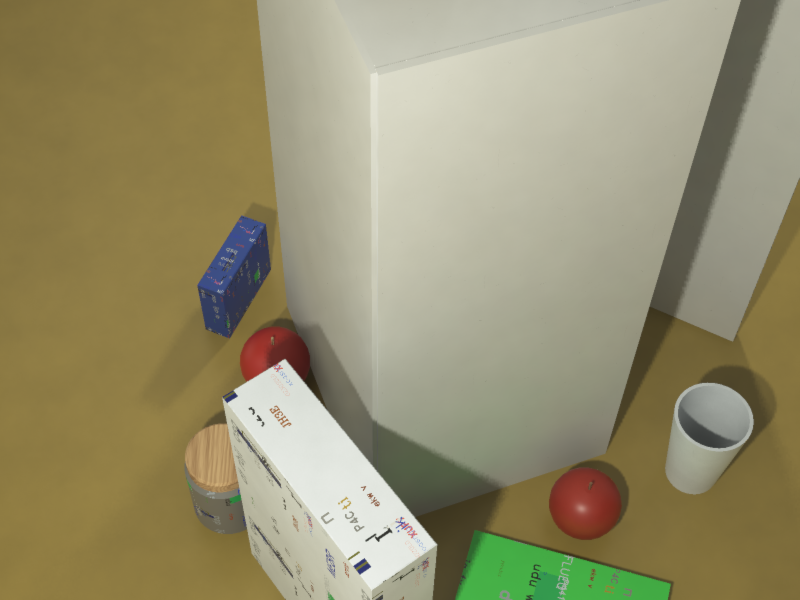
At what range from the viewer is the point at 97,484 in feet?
3.923

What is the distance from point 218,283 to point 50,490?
23.8cm

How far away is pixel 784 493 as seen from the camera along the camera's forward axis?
120.0cm

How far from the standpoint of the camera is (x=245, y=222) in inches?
50.00

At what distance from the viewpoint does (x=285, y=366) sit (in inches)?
37.48

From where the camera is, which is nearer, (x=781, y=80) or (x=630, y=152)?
(x=630, y=152)

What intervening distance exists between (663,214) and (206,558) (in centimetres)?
50.8

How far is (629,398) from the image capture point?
1.254m

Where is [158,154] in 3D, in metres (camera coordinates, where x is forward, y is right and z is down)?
(1.416, -0.257, -0.155)

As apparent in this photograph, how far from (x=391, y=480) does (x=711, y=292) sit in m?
0.366

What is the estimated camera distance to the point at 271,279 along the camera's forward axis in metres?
1.326

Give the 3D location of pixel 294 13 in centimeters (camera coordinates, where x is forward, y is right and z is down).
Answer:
(85.8, -6.8, -18.4)

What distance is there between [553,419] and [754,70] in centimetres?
32.7

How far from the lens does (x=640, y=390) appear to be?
125.9 cm

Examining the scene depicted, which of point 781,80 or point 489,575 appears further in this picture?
point 489,575

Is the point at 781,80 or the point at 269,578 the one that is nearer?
the point at 781,80

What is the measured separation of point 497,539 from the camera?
1.154 metres

